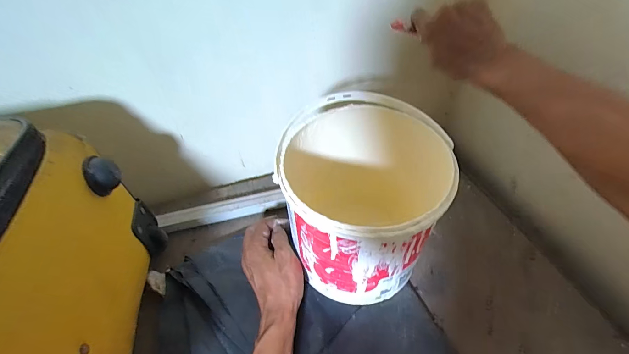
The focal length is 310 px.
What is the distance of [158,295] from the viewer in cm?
39.3

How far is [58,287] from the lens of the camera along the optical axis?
0.26 metres

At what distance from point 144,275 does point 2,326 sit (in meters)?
0.21

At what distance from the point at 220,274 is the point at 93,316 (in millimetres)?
152

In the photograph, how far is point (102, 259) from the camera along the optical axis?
30.6 centimetres

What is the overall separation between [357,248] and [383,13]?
1.188ft

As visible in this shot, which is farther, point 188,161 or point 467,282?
point 188,161

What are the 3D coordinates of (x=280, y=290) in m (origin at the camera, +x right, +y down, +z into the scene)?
(-0.041, 0.133, 0.359)

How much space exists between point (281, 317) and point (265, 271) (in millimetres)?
56

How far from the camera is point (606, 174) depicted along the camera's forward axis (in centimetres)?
25.0

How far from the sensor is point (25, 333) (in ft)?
0.74

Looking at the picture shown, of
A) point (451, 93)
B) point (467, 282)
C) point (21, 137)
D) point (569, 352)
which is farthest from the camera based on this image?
point (451, 93)

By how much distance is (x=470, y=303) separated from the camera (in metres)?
0.39

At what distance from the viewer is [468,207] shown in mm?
497

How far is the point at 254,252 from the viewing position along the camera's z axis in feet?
1.27

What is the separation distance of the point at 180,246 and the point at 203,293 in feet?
0.36

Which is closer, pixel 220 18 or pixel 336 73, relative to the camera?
pixel 220 18

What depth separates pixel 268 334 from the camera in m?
0.33

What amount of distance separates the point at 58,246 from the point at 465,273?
460mm

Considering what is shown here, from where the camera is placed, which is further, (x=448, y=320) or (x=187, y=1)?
(x=187, y=1)

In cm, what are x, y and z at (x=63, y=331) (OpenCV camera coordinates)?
(-22.3, 13.7, 26.2)

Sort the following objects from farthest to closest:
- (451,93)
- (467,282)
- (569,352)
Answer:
(451,93)
(467,282)
(569,352)

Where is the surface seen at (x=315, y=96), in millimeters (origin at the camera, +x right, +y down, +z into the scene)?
(0, -139, 544)
